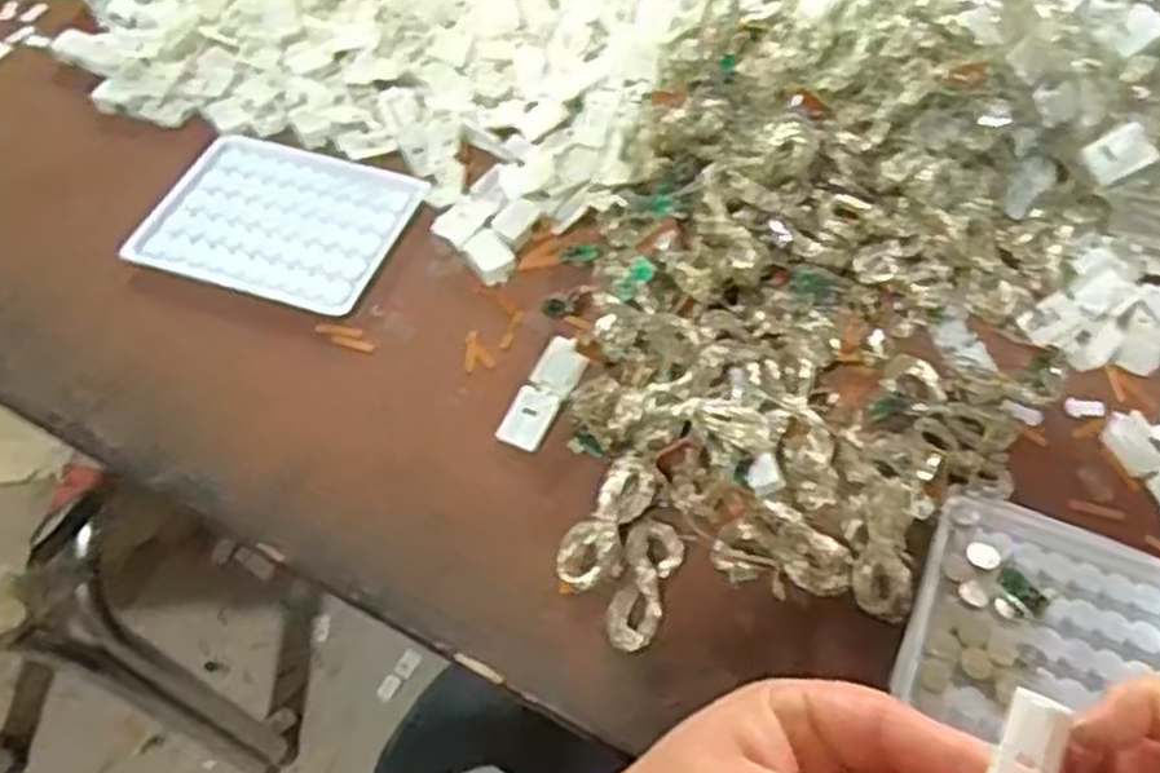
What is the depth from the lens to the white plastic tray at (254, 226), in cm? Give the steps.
Opposite edges: (119, 256), (426, 183)
Real span parallel to the image plane ≈ 16.8 cm
Span in the image = √((426 - 119)² + (256 - 183)²) = 316 px
Focal length ≈ 980 px
Distance = focal length · real span / span in the image = 980 · 16.8 / 316 = 52.1 cm
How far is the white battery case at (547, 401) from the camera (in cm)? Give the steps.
Opposite edges: (576, 340), (510, 446)
Real span parallel to the image plane ≈ 5.8 cm
Span in the image = √((576 - 510)² + (446 - 340)²) = 125 px
Distance = focal length · real span / span in the image = 980 · 5.8 / 125 = 45.5 cm
